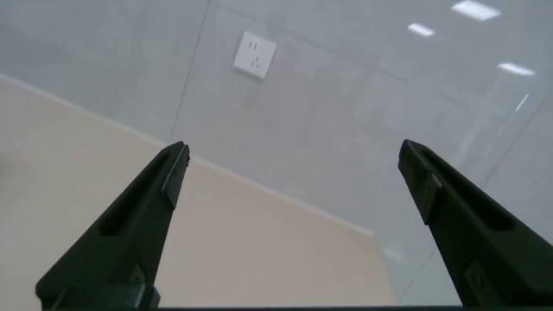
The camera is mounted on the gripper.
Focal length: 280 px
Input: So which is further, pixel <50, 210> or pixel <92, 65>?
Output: pixel <92, 65>
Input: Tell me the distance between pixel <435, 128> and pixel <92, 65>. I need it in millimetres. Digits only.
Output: 836
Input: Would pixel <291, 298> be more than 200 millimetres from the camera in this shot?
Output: Yes
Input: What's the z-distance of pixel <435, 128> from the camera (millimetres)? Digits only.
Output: 661
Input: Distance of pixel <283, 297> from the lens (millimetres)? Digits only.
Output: 408
